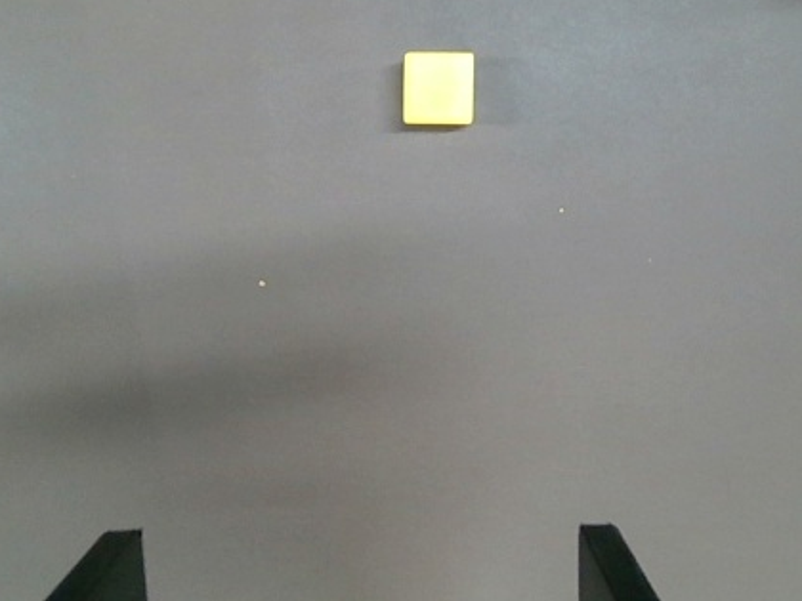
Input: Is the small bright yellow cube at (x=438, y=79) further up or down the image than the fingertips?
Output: Up
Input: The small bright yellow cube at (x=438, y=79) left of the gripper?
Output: No
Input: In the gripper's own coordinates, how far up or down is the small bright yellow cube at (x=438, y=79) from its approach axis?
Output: Up 15.4 cm
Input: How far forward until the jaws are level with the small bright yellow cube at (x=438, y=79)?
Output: About 38.1 cm
